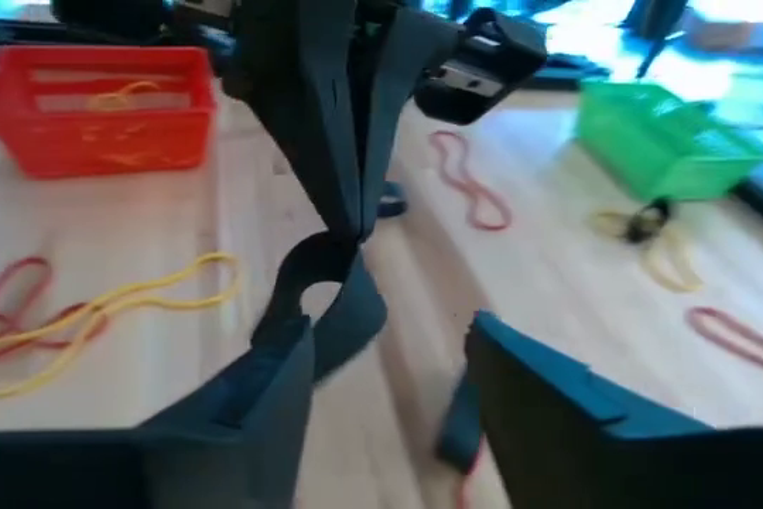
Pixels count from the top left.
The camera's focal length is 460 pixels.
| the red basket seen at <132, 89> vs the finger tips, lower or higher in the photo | higher |
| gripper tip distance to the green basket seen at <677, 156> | 39.4cm |
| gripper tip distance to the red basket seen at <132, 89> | 38.9cm |
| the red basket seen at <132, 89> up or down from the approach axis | up |
